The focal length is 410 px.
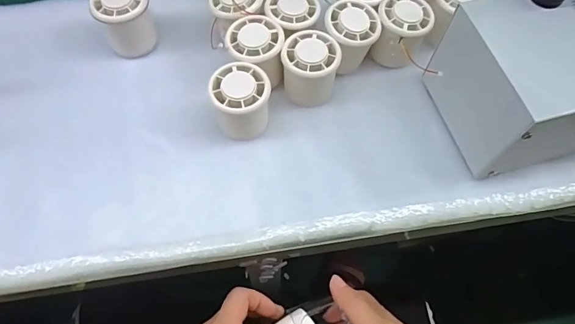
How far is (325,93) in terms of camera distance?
0.426 m

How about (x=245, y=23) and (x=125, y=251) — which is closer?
(x=125, y=251)

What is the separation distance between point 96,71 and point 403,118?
1.085 ft

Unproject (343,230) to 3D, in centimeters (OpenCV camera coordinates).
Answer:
(5.1, 6.2, 37.4)

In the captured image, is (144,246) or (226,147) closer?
(144,246)

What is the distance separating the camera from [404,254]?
1.142 metres

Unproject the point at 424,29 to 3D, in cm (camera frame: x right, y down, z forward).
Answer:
(13.5, -13.0, 40.7)

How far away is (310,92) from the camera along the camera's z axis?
0.417 m

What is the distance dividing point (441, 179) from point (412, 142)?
0.047 meters

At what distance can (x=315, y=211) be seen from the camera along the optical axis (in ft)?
1.255

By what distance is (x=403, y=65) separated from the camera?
0.451 meters

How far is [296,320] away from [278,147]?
0.162 meters

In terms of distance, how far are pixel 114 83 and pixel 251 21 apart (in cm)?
16.4

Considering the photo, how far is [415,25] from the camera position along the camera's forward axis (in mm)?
411

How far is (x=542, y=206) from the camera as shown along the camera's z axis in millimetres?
389

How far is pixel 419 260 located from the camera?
119.2 centimetres

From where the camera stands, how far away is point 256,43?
392 millimetres

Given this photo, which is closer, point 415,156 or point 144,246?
point 144,246

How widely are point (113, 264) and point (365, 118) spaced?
0.279m

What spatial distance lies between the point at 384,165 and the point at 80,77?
1.088 feet

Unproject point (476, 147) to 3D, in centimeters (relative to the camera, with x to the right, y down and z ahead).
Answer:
(17.5, -1.4, 38.3)
